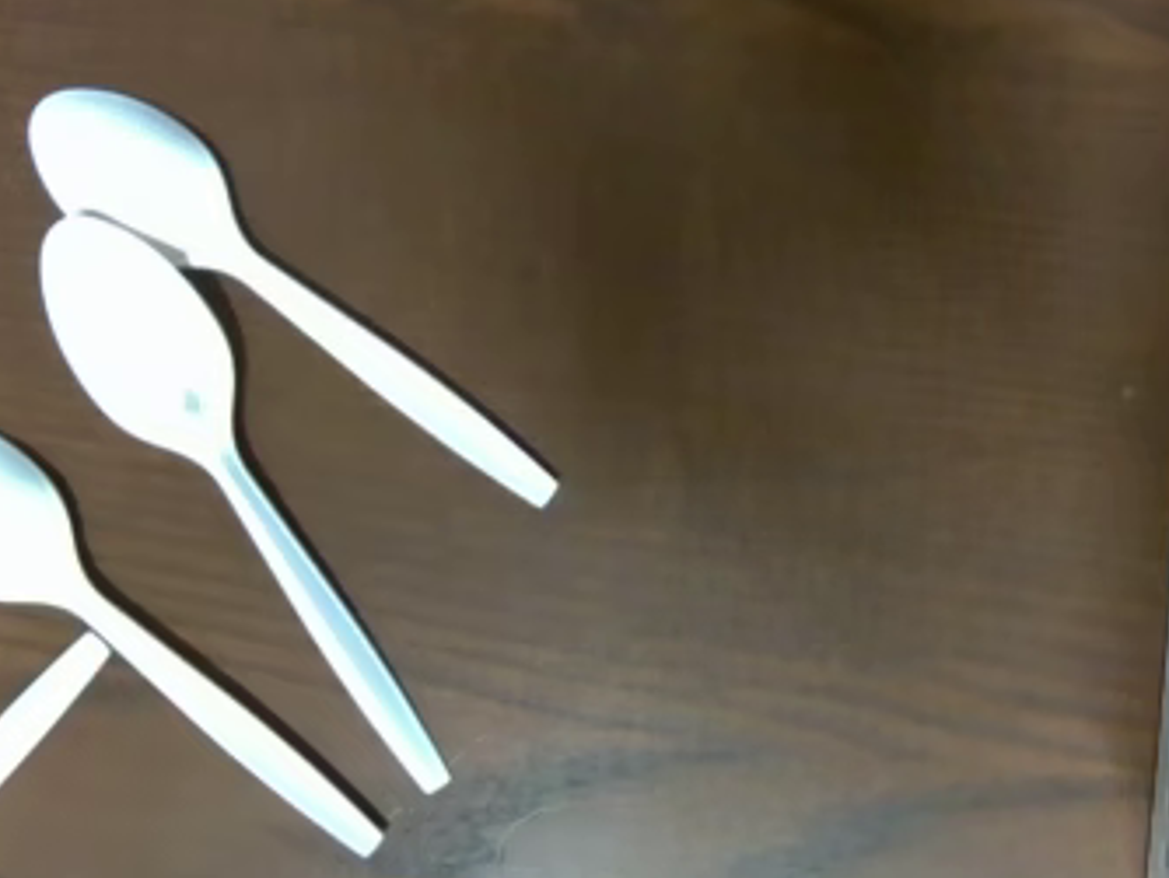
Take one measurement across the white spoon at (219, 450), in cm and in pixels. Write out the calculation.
True size ≈ 16.8 cm
Endpoints: (56, 222), (443, 763)
Size in the image = √((443 - 56)² + (763 - 222)²) = 665 px
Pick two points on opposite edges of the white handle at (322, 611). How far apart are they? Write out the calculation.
True size ≈ 10.1 cm
Endpoints: (221, 458), (440, 787)
Size in the image = √((440 - 221)² + (787 - 458)²) = 395 px
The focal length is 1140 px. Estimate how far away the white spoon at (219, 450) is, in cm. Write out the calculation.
Depth = focal length × true size / size in the image = 1140 × 16.8 / 665 = 28.8 cm
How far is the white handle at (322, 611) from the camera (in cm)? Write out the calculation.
Depth = focal length × true size / size in the image = 1140 × 10.1 / 395 = 29.1 cm
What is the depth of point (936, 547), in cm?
28.9
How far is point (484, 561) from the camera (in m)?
0.292
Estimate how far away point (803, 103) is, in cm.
28.7
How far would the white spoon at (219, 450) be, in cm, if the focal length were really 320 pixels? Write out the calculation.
Depth = focal length × true size / size in the image = 320 × 16.8 / 665 = 8.1 cm
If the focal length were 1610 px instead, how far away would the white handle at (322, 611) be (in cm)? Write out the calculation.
Depth = focal length × true size / size in the image = 1610 × 10.1 / 395 = 41.2 cm
